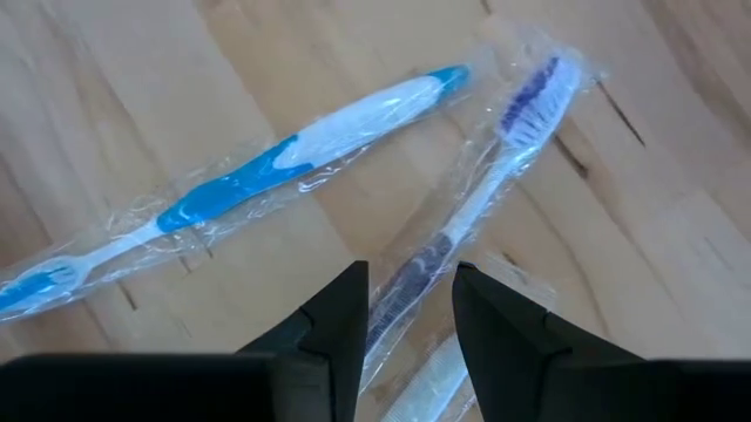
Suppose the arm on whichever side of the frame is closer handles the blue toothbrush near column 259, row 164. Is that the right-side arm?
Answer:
No
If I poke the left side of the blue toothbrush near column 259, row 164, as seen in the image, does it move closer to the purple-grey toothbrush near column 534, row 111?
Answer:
Yes
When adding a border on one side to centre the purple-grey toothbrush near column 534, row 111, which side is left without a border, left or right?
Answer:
Left
